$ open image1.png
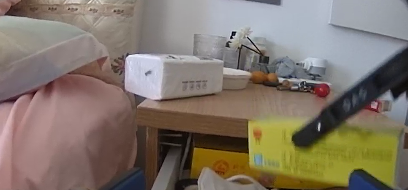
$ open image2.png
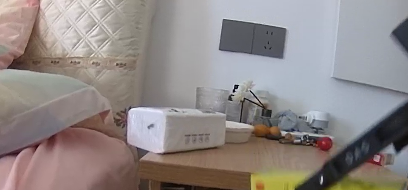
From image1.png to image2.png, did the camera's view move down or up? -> up
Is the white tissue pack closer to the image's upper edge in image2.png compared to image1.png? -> no
